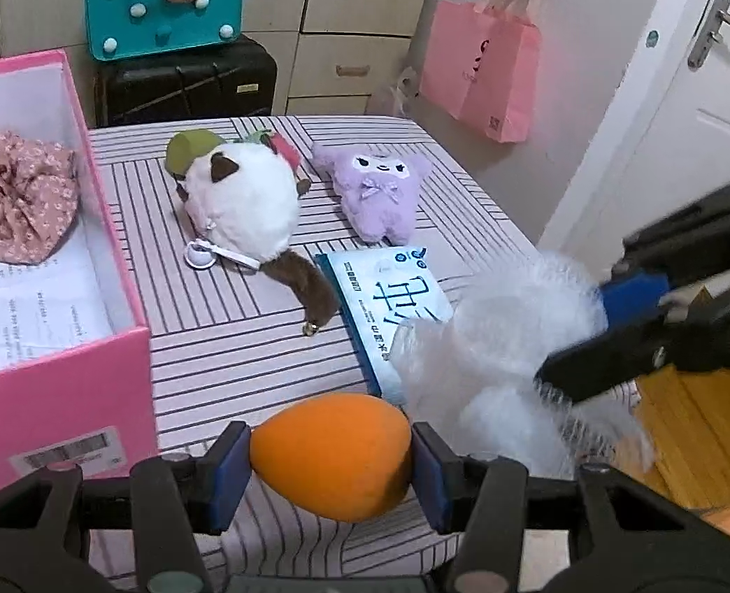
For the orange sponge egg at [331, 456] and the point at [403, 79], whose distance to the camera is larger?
the point at [403, 79]
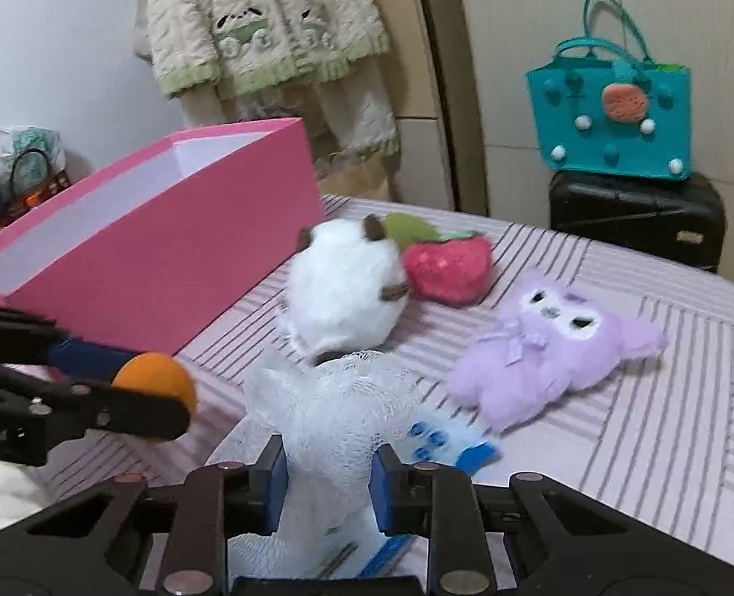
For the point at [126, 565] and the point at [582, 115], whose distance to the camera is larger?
the point at [582, 115]
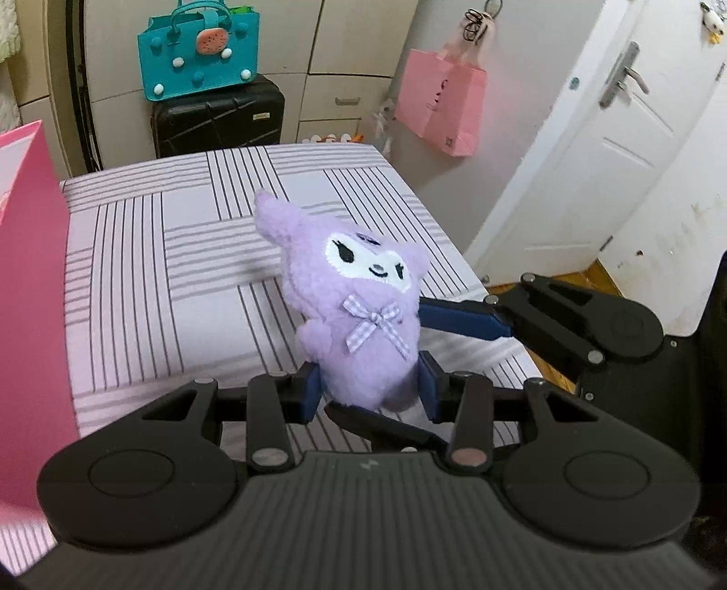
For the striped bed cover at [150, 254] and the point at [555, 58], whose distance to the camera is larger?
the point at [555, 58]
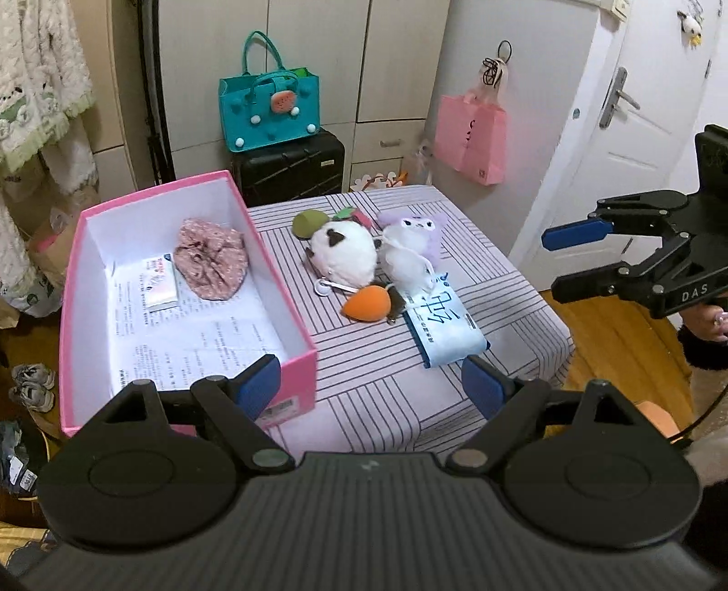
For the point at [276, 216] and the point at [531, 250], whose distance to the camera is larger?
the point at [531, 250]
